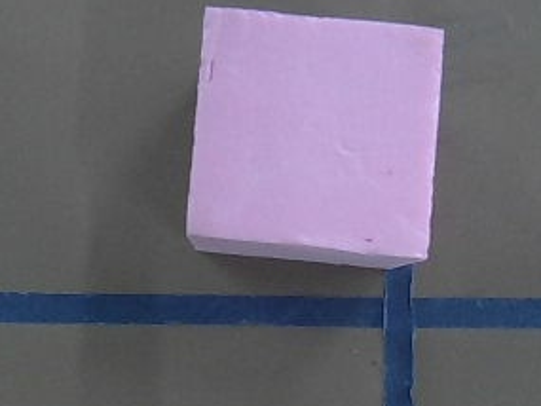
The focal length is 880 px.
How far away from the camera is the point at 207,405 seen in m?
0.272

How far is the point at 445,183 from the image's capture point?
284 millimetres

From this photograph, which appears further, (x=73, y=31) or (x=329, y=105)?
(x=73, y=31)

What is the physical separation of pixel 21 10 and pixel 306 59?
4.24 inches

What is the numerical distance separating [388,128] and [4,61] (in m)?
0.129

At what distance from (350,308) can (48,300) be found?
95mm

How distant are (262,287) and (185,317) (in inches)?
1.03

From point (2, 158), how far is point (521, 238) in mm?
166

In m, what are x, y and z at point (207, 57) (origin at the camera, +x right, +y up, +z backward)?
(-0.016, 0.036, -0.226)

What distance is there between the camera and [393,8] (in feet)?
0.953

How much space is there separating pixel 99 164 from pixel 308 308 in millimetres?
80

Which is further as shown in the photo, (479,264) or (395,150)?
(479,264)

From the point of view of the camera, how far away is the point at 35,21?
0.932ft

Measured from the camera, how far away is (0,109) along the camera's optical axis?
0.919 ft

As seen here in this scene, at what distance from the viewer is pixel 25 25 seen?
284 mm

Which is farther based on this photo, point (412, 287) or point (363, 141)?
point (412, 287)

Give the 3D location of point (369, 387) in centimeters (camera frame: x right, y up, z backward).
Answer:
(3.1, -5.8, -27.5)

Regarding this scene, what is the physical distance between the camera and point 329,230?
0.222 m

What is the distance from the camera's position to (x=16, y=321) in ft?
0.893

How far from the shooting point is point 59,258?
0.903 ft

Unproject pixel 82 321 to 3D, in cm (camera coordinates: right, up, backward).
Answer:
(-5.9, -3.7, -27.3)
